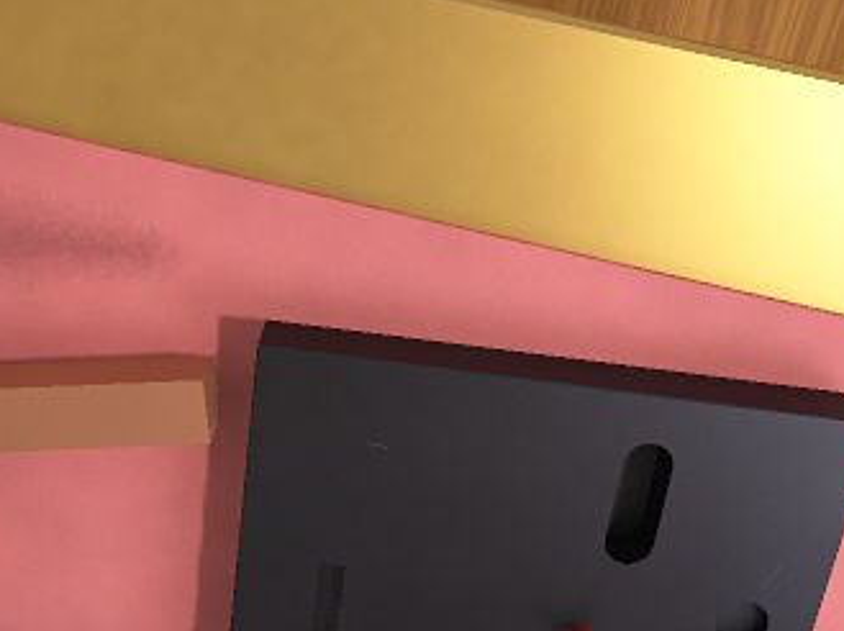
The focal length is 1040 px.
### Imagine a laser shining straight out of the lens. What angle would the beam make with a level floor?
70°.

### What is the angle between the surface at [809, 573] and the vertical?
90°.

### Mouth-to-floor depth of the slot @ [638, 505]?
1.3cm.

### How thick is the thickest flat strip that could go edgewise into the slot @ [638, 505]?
1.2cm.

